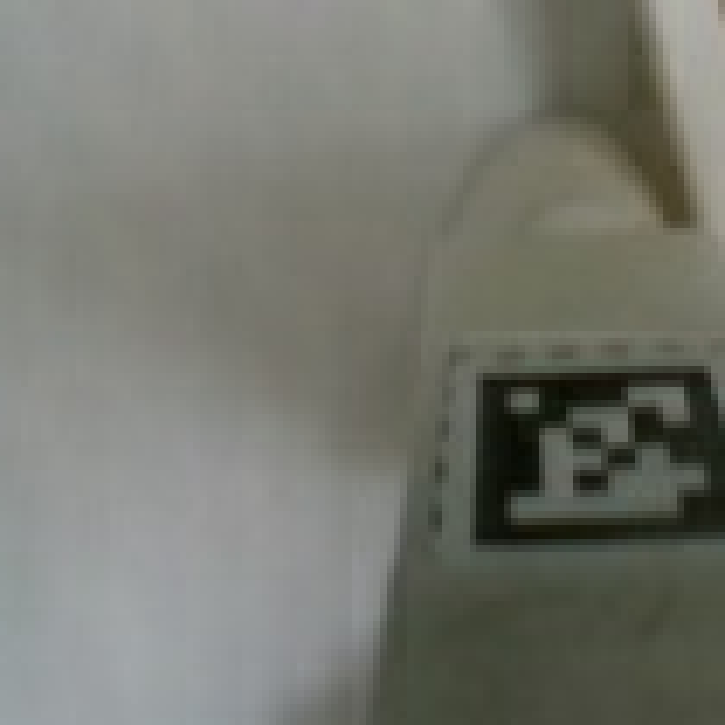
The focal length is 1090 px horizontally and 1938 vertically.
1. Between the spot at pixel (272, 590) and the spot at pixel (231, 176), what's the distance (m)? Format: JSON
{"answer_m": 0.033}
2. distance camera the spot at pixel (31, 493)
(Unit: m) Format: JSON
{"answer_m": 0.152}
3. Distance to the spot at pixel (272, 590) exceeds distance to the spot at pixel (542, 217) by how much (m)? Format: JSON
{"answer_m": 0.029}
4. In the actual world, the spot at pixel (31, 493) is how far from the spot at pixel (231, 528) (m)? Format: JSON
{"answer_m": 0.026}
5. How far from the camera would you say the spot at pixel (486, 113) is (m)? Format: JSON
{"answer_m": 0.138}
6. The spot at pixel (58, 631) — depth (m)? Format: JSON
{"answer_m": 0.156}
7. Say the depth of the spot at pixel (231, 528). (Unit: m) Format: JSON
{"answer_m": 0.151}
